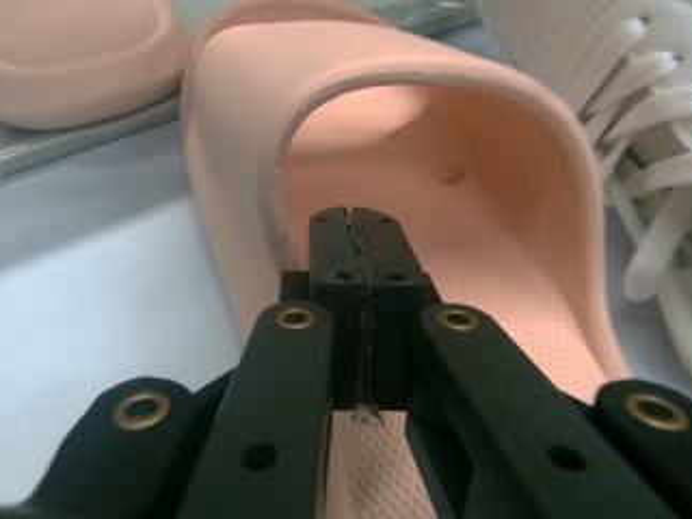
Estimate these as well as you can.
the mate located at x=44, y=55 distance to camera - 16cm.
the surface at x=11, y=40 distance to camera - 16cm.
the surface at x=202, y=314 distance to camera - 15cm.
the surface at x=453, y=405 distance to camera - 6cm.
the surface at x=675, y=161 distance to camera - 13cm.
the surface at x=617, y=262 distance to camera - 18cm.
